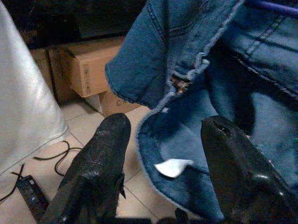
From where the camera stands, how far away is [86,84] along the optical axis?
934 mm

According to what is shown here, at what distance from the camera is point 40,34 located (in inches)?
34.45

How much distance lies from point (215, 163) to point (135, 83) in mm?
226

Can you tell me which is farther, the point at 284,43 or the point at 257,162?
the point at 284,43

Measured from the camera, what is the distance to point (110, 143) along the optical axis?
0.07 m

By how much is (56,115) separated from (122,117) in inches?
12.46

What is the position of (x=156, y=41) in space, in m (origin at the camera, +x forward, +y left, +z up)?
(0.237, -0.006, 0.088)

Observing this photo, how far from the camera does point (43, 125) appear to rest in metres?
0.36

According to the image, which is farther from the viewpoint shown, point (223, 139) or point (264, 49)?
point (264, 49)

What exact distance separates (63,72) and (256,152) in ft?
3.63

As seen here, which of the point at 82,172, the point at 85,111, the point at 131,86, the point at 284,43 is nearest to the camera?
the point at 82,172

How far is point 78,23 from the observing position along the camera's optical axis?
0.92 metres

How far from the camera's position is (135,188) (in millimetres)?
847

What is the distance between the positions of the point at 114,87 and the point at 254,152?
27.1 centimetres

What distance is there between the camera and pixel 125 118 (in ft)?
0.31

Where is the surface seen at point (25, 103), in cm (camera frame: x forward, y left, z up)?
(32.0, 21.7, 1.3)

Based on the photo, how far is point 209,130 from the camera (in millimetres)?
89

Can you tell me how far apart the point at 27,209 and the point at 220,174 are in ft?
2.92

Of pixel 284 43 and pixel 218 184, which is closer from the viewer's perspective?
pixel 218 184

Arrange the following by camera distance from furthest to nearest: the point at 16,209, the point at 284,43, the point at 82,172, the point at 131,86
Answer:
the point at 16,209
the point at 131,86
the point at 284,43
the point at 82,172

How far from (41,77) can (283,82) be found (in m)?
0.35

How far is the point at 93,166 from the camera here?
6.0 cm

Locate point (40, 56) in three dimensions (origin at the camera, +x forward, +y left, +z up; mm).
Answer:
(944, 562, 276)
